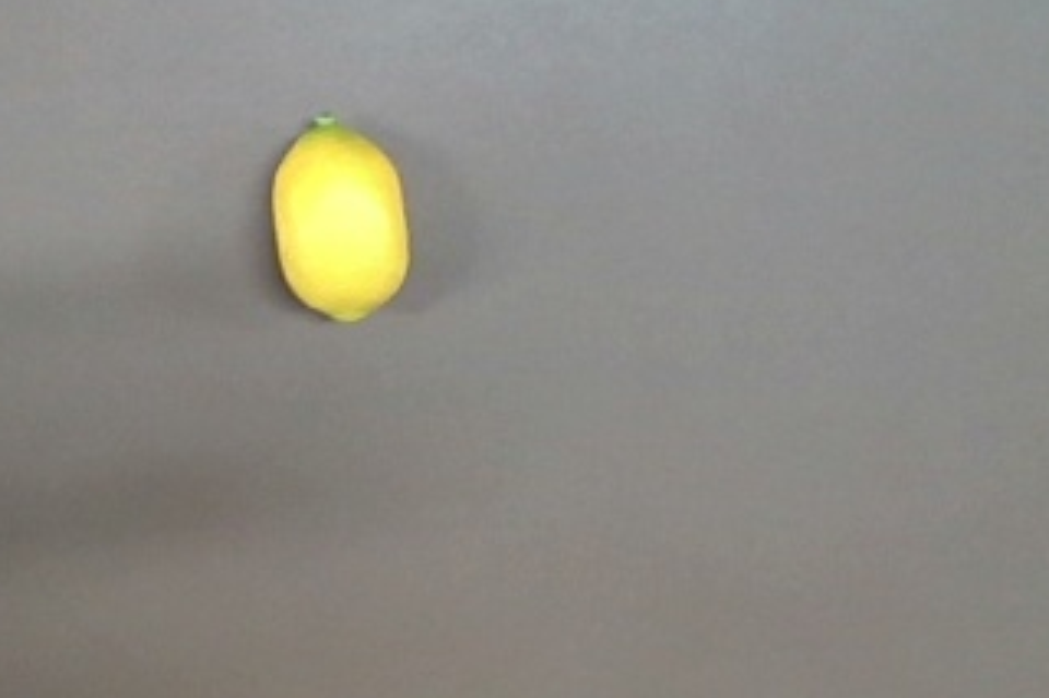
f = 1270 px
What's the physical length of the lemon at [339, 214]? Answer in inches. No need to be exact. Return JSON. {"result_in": 4}
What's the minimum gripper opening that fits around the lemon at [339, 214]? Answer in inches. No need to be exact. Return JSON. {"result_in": 2}
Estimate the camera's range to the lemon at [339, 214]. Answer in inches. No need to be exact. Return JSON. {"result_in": 22}
